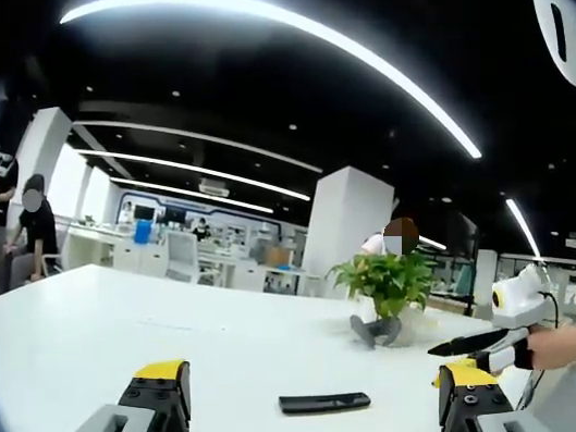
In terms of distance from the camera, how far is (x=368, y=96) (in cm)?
193.0

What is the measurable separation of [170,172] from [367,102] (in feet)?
15.310

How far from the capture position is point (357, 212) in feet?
11.308

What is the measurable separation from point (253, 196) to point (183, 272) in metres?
3.603

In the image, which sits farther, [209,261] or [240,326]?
[209,261]

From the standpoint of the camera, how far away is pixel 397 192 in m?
3.720

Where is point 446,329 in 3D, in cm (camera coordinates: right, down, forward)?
(73.4, 50.7, 78.6)

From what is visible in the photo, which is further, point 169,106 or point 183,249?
point 169,106

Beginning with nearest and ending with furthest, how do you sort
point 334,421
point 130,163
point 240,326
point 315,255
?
1. point 334,421
2. point 240,326
3. point 315,255
4. point 130,163

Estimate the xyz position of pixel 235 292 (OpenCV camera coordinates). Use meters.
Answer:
(-0.259, 0.358, 1.051)

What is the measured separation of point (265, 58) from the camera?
1.730 meters

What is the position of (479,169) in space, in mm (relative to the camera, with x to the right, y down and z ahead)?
(2371, -724, 2147)

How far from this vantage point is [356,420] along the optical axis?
225mm

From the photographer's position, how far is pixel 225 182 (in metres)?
5.313

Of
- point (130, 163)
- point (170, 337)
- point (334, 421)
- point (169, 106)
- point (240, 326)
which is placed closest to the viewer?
point (334, 421)

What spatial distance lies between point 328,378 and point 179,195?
550.5 centimetres

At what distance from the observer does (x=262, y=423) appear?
20.9 cm

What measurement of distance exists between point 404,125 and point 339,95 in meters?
0.778

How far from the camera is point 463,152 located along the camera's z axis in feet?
6.801

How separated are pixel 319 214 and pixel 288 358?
11.791 feet

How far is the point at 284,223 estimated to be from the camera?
543.4cm

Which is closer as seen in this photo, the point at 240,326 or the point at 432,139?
the point at 240,326

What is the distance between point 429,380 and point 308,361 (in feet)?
0.937
